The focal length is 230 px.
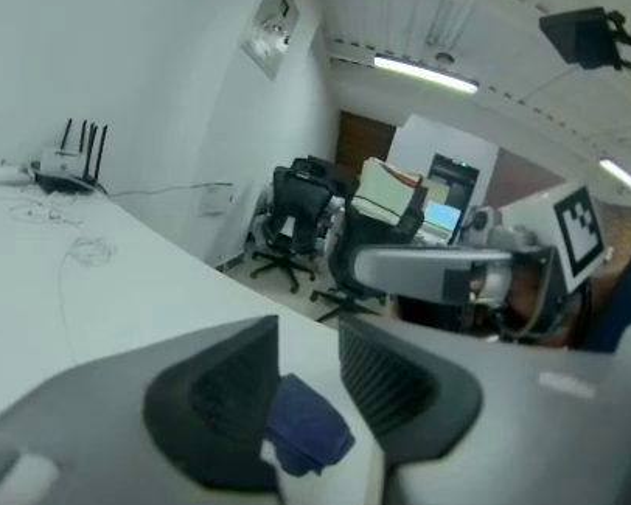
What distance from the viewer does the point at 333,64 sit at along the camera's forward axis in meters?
2.817

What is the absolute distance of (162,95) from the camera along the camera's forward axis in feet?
2.542

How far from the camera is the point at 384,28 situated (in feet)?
5.874

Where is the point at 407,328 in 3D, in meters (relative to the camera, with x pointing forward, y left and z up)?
(0.098, -0.039, -0.033)

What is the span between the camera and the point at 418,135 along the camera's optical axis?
3.702 meters

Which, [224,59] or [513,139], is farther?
[513,139]

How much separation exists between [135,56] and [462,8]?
243.8 cm

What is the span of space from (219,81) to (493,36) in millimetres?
2467

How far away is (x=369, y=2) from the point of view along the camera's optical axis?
1.426 meters

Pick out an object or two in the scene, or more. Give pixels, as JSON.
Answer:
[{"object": "cloth", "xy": [305, 426]}]

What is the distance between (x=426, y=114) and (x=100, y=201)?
3.892 meters

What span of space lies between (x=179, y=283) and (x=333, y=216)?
1.810m

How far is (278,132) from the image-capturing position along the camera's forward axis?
1762 millimetres

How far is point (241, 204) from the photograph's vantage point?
5.537ft

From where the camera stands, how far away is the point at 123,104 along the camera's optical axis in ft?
2.081

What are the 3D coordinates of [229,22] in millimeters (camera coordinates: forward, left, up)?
(784, 439, 1160)

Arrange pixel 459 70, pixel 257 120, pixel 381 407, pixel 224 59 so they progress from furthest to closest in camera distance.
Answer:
pixel 459 70 > pixel 257 120 > pixel 224 59 > pixel 381 407

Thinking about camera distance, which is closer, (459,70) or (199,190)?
(199,190)
